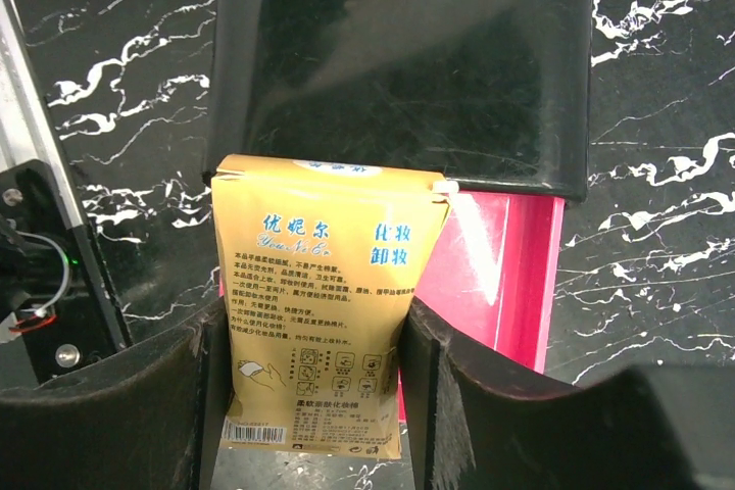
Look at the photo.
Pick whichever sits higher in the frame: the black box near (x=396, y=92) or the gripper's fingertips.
The black box near (x=396, y=92).

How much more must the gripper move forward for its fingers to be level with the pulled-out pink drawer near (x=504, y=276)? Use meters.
0.061 m.

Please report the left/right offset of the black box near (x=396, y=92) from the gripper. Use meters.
Right: 0.035 m.

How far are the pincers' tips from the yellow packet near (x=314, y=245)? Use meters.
0.044 m.

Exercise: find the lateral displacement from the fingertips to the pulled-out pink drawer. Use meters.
Right: 0.099 m.

